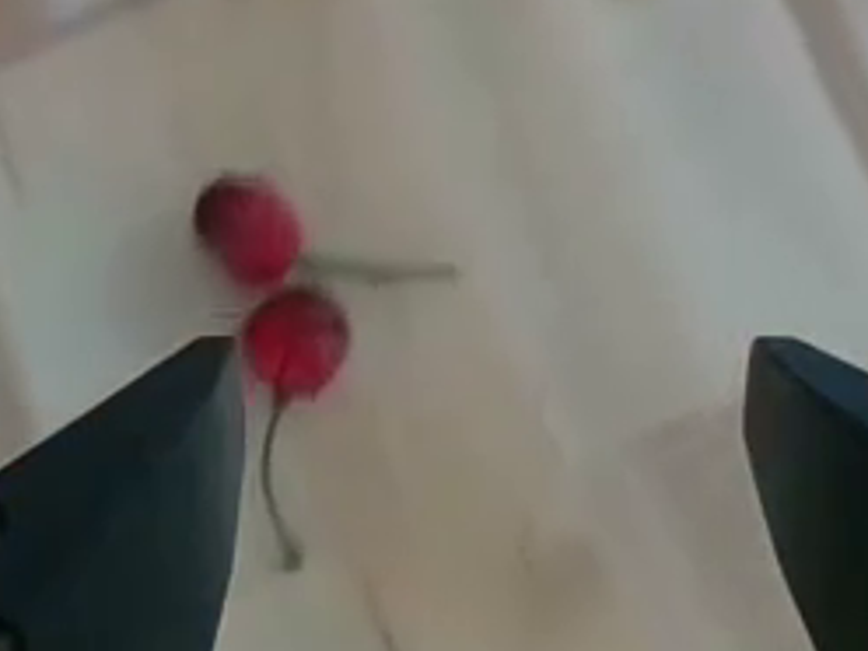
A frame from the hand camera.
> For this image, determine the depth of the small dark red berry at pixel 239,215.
Roughly 20.9 cm from the viewpoint.
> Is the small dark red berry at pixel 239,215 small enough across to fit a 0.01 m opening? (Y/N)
N
